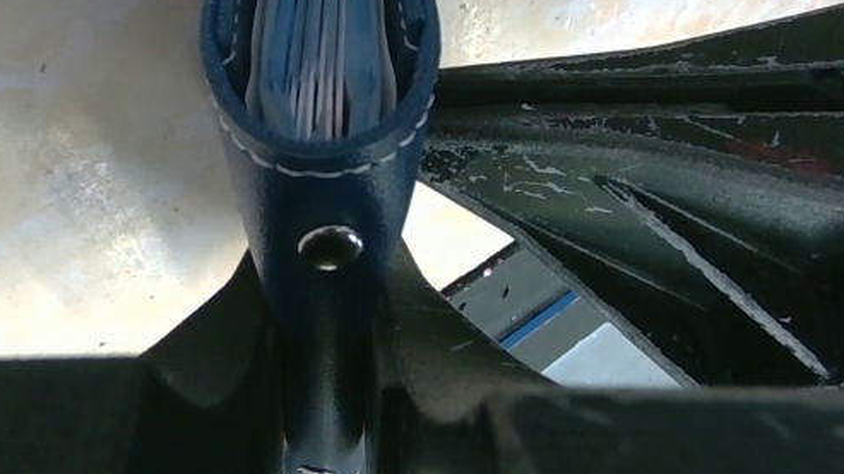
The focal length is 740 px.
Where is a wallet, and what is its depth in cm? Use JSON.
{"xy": [317, 28], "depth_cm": 8.1}
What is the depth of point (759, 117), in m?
0.104
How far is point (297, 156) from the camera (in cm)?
6.6
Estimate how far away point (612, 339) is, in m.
0.377
